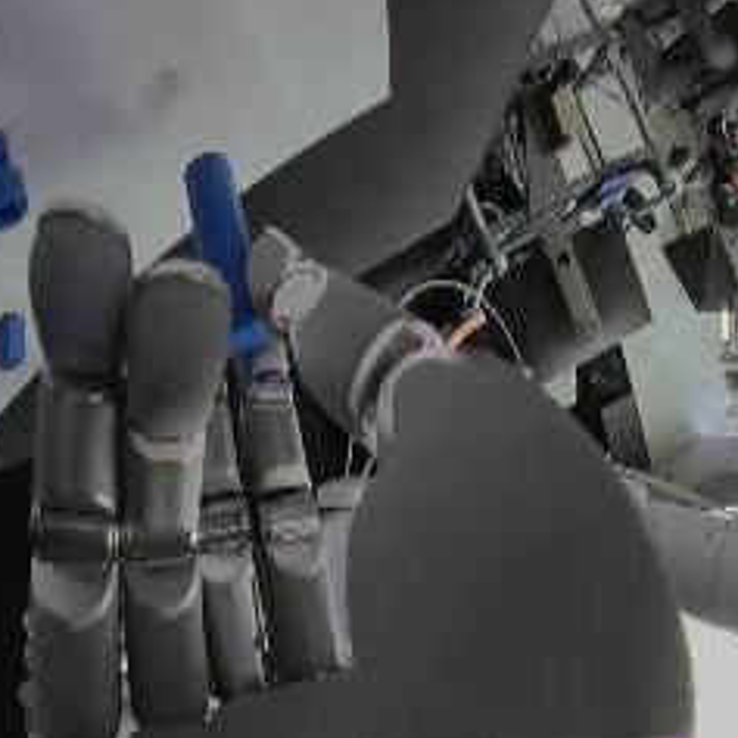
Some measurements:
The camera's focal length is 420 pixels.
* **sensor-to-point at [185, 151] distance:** 6.1 in.
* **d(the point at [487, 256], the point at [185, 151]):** 41.3 in.
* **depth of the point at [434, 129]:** 11.2 in.
